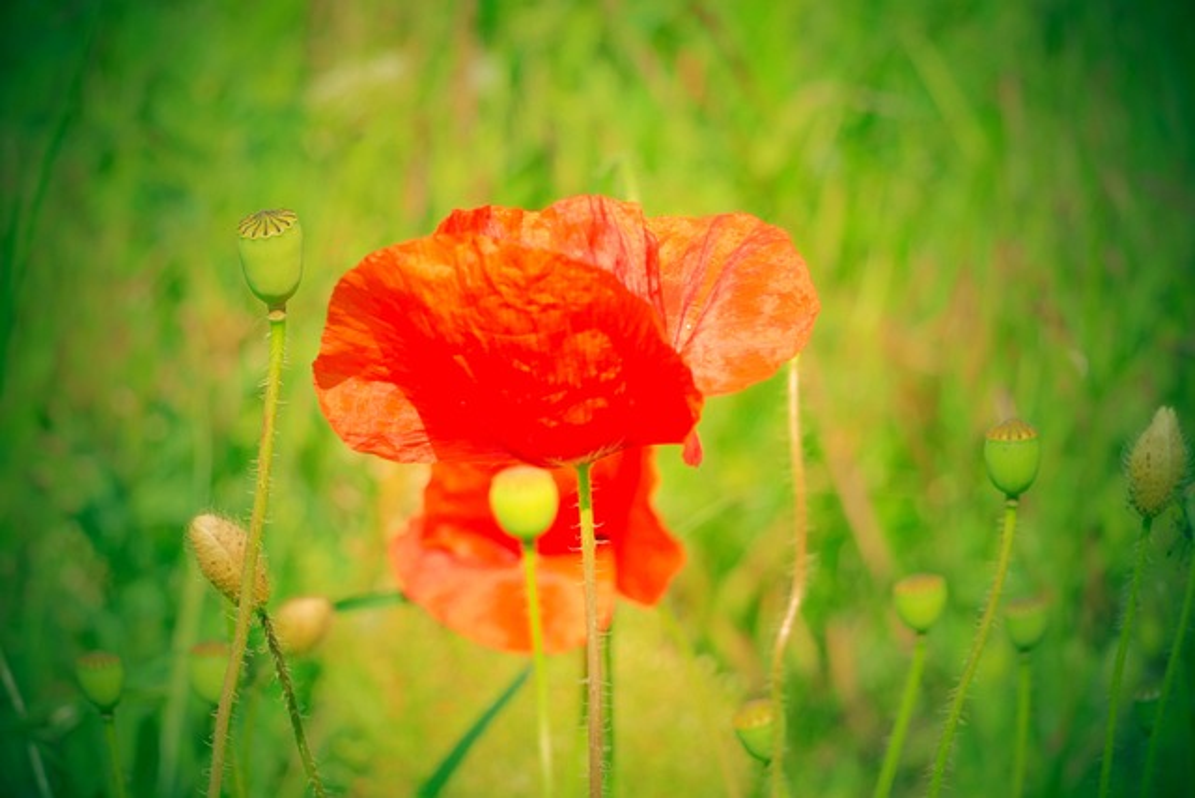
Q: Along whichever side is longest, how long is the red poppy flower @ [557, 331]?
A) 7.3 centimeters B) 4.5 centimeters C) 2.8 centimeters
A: A)
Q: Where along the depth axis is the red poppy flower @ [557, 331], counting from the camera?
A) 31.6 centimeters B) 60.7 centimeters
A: A)
